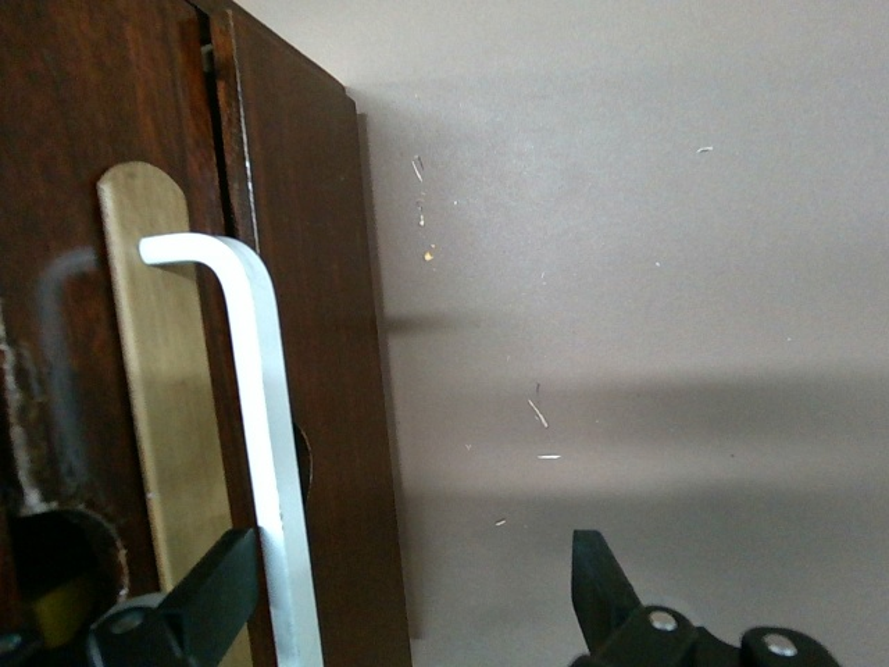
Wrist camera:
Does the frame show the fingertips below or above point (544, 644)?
above

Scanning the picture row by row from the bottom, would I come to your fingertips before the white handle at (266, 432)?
yes

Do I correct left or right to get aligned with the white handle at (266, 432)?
left

